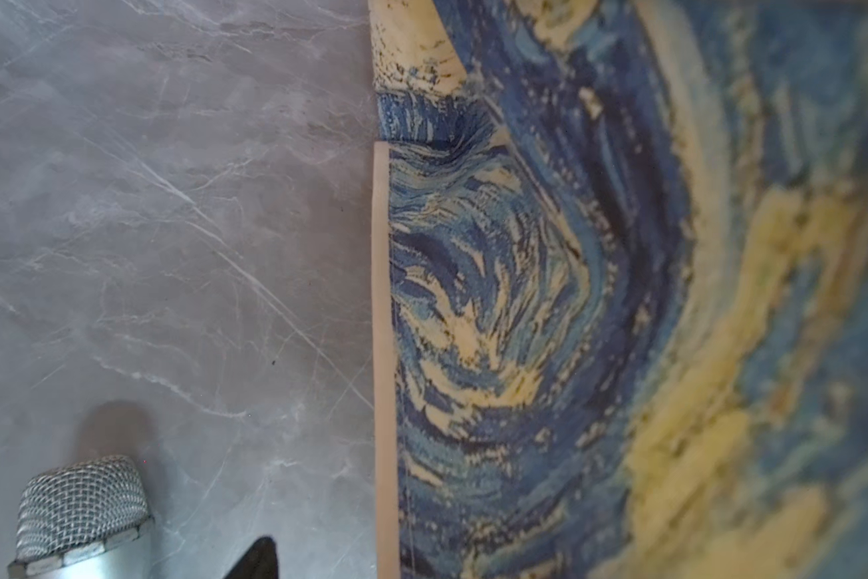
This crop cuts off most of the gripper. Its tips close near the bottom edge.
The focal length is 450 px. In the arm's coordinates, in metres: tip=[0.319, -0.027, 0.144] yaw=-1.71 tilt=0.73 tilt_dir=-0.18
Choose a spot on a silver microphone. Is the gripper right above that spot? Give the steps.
Silver microphone: at (82, 555)
Spot straight below the gripper: (415, 487)
Offset right in the image ≈ -0.129 m
Offset up in the image ≈ -0.018 m
Image right, in the arm's axes = (cos(yaw), sin(yaw)) = (cos(-1.71), sin(-1.71)) = (-0.139, -0.990)
Image up, in the arm's axes = (-sin(yaw), cos(yaw)) = (0.990, -0.139)
Move = offset right × image right + offset up × image up = -0.129 × (-0.139, -0.990) + (-0.018) × (0.990, -0.139) = (0.000, 0.130) m
Target = tip + move = (0.319, -0.027) + (0.000, 0.130) = (0.319, 0.103) m
Distance to move = √(0.000² + 0.130²) = 0.130 m
Lined up (within 0.02 m)? 0.130 ≥ 0.02, so no
